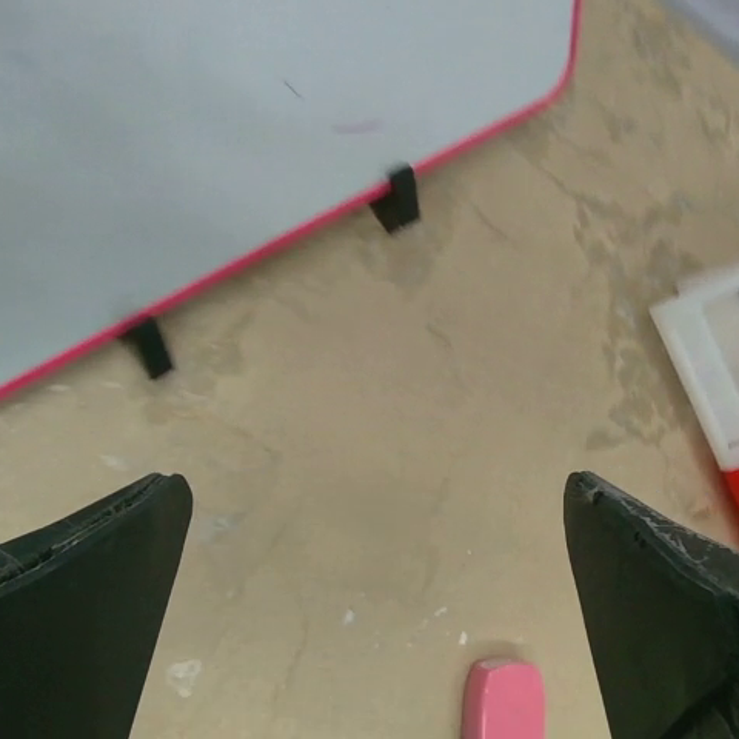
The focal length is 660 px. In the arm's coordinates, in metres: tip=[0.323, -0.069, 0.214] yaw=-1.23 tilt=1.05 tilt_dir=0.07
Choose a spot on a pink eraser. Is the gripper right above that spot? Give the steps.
Pink eraser: at (504, 708)
Spot straight below the gripper: (222, 483)
Error right in the image ≈ 0.153 m
Error up in the image ≈ -0.122 m
Image right, in the arm's axes = (cos(yaw), sin(yaw)) = (cos(-1.23), sin(-1.23)) = (0.334, -0.942)
Image up, in the arm's axes = (-sin(yaw), cos(yaw)) = (0.942, 0.334)
Move = error right × image right + error up × image up = 0.153 × (0.334, -0.942) + (-0.122) × (0.942, 0.334) = (-0.064, -0.185) m
New position = tip + move = (0.323, -0.069) + (-0.064, -0.185) = (0.259, -0.254) m
Length of the move = √((-0.064)² + (-0.185)²) = 0.196 m
Lined up (within 0.02 m)? 0.196 ≥ 0.02, so no
